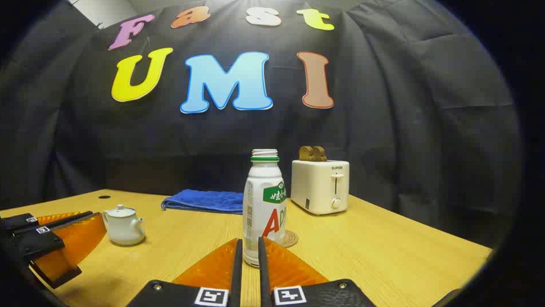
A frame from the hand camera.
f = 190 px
> Does the round coaster near <289, 238> appear deeper in the image than the cream toaster near <320, 186>?
no
> i need the depth for the folded blue towel near <203, 201>
18.1 in
> What is the range offset of the spot at <239, 157> behind the spot at <273, 193>?
15.5 in
